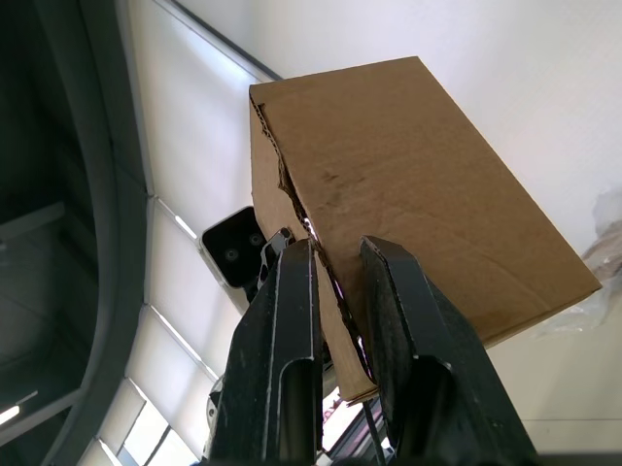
Q1. So how far is the surface at (284, 292) from the surface at (479, 255)? Measure in mm.
A1. The distance separating the surface at (284, 292) and the surface at (479, 255) is roughly 64mm.

Q2. What depth would a depth sensor at the camera report for the surface at (479, 255)? Measure in mm.
A2. The distance between the lens and the surface at (479, 255) is 108mm.

Q3. Which one is deeper in the image, the surface at (284, 292) or the surface at (535, 287)?
A3. Depth comparison of the surface at (535, 287) and the surface at (284, 292): the farther is the surface at (535, 287).

Q4. Please tell me the depth of the surface at (347, 244) as seen from the camera. Measure in mm.
A4. Seen from the camera, the surface at (347, 244) lies at a depth of 107mm.

